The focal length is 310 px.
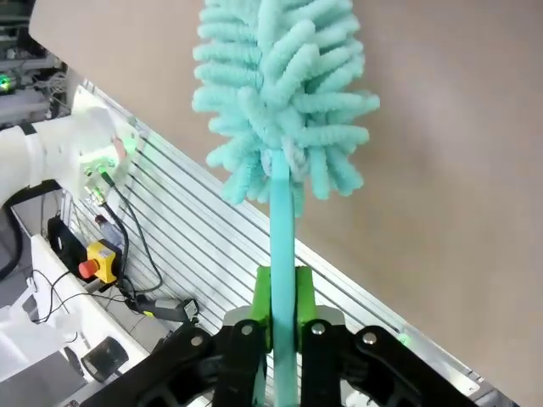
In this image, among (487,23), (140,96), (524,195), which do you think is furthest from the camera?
(140,96)

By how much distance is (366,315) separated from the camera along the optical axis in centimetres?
47.2

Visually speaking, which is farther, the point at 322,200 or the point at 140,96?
the point at 140,96

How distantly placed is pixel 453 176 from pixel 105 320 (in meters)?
0.749

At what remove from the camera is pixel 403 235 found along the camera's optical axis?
270 mm

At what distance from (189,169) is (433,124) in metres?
0.409

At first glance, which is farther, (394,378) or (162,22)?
(162,22)

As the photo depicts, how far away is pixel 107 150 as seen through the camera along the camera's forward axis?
1.768ft

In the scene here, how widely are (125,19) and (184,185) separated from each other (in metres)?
0.307

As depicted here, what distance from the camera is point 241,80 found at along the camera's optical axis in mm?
126

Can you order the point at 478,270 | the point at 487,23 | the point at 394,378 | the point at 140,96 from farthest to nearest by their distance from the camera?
the point at 140,96 → the point at 478,270 → the point at 487,23 → the point at 394,378

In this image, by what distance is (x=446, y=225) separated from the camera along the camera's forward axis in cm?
24.9

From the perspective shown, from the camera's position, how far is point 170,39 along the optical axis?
29.5cm

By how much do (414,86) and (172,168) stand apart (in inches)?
17.14

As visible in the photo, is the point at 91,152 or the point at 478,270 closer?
the point at 478,270

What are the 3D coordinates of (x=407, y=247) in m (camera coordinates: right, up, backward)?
(0.130, -0.035, -0.272)

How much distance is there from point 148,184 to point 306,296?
0.528 m

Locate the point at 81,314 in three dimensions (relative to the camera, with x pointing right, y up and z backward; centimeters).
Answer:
(-50.1, -27.5, -67.0)

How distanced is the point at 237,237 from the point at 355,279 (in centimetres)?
26.7

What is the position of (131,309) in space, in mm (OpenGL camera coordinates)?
(-358, -255, -699)

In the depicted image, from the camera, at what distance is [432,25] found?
7.79 inches

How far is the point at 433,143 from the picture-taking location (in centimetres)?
23.3

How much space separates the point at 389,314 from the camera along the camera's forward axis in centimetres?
45.6
